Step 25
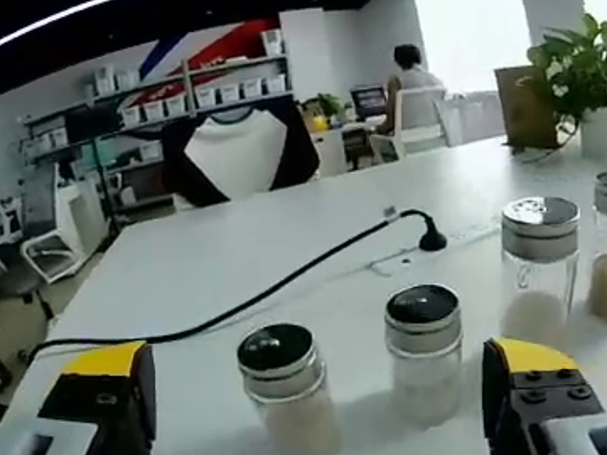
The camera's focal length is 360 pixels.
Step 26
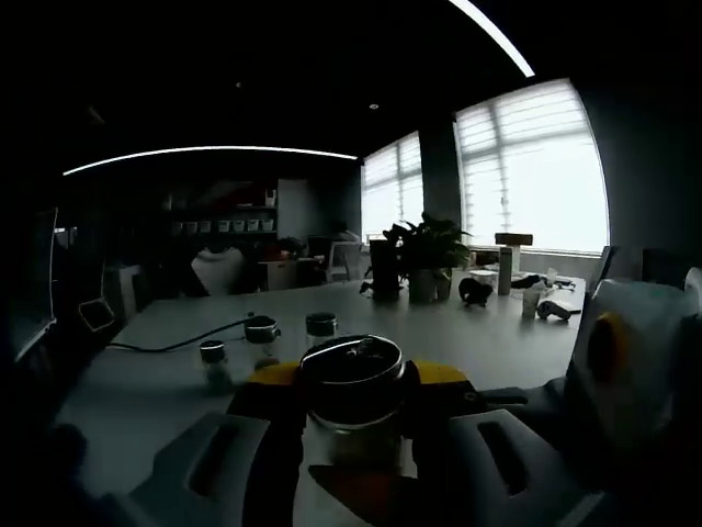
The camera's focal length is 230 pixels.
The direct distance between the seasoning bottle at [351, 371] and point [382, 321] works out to 2.0 ft.
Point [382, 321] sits 2.3 ft from the camera.
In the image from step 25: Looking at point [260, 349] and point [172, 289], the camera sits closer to point [260, 349].
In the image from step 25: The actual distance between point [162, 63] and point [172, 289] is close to 15.9 ft.
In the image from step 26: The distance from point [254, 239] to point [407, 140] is 11.5 ft.
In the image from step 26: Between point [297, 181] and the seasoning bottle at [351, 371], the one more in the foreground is the seasoning bottle at [351, 371].
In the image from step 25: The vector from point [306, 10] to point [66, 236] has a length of 13.7 ft.
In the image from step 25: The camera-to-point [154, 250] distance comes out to 2.2 ft.
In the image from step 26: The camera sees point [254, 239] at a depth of 14.8 ft.
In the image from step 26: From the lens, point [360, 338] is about 0.4 ft away.
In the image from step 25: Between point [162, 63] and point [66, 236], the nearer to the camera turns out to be point [66, 236].
